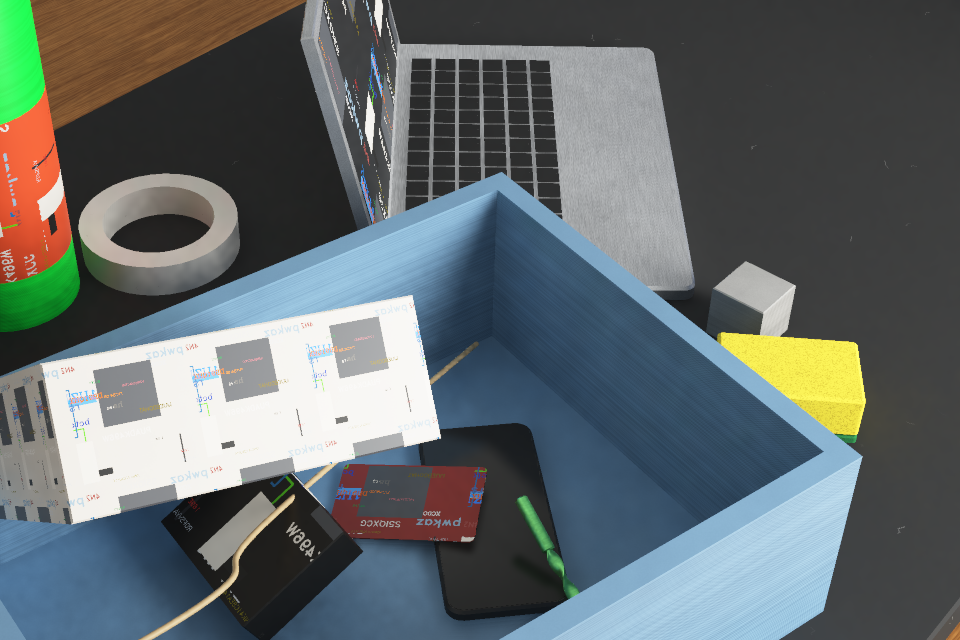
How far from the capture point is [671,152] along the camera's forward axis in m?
1.193

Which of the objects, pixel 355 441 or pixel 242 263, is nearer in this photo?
pixel 355 441

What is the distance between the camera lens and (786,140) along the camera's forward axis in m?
1.227

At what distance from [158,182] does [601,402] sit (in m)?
0.374

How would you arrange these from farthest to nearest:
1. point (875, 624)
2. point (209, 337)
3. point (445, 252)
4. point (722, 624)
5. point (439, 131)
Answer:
point (439, 131)
point (445, 252)
point (875, 624)
point (722, 624)
point (209, 337)

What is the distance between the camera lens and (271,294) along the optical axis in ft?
2.933

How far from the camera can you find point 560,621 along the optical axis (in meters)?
0.711

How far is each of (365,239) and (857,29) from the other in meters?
0.620

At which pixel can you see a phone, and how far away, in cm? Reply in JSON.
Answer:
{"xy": [502, 534], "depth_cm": 89.5}

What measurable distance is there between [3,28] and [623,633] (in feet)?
1.613

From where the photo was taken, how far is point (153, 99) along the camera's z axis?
125.0 cm

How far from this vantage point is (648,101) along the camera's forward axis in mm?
1243

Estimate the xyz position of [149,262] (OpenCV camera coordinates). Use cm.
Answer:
(-21.9, -3.8, 105.5)

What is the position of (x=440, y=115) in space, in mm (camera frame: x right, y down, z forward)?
(-30, -157, 1219)

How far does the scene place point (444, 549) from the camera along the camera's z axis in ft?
2.906

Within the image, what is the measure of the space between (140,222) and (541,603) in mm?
444

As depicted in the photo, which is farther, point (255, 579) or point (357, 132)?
point (357, 132)

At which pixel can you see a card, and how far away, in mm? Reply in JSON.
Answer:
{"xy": [410, 502], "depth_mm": 910}

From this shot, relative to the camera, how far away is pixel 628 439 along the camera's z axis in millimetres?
947
